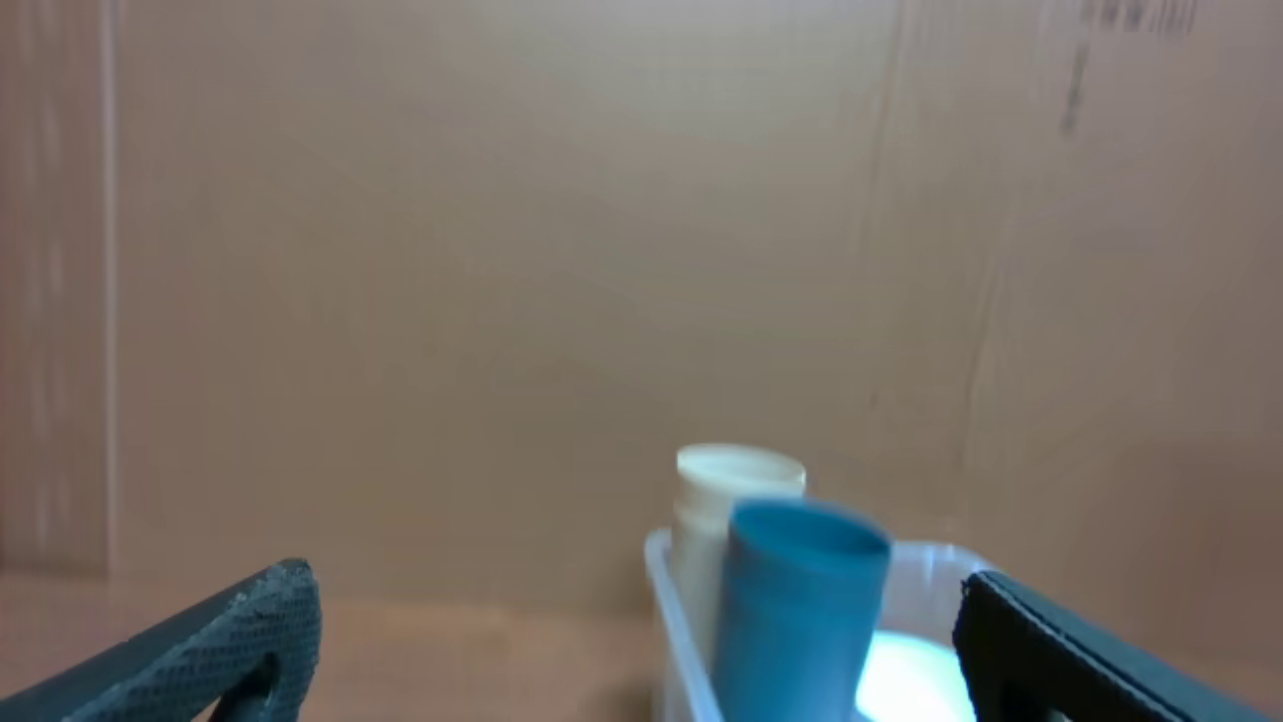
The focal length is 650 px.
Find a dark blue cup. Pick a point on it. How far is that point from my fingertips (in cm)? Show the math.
Where the fingertips would meet: pixel (637, 593), depth ≈ 9.5 cm
Dark blue cup: pixel (768, 632), depth ≈ 33.6 cm
Ahead = object depth - fingertip depth = 33.6 - 9.5 = 24.1 cm
Right of the fingertips ≈ 6.5 cm
Down from the fingertips ≈ 10.6 cm
Total distance = sqrt(ahead^2 + right^2 + down^2) = sqrt(24.1^2 + 6.5^2 + 10.6^2) = 27.1 cm
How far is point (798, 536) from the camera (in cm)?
37.7
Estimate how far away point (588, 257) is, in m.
0.59
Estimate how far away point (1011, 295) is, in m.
0.63
